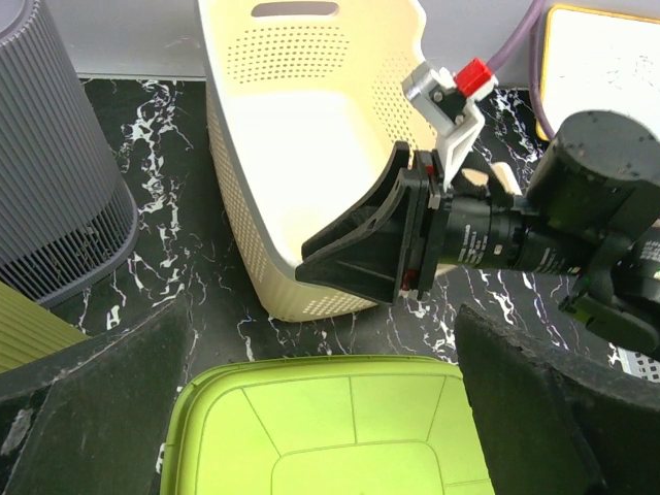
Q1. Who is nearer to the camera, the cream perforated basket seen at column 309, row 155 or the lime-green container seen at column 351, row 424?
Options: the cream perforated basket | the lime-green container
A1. the lime-green container

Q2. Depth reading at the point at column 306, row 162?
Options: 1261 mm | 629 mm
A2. 629 mm

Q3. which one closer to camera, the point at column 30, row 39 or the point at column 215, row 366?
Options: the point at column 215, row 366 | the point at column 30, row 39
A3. the point at column 30, row 39

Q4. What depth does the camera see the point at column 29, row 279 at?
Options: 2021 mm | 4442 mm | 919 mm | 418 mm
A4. 418 mm

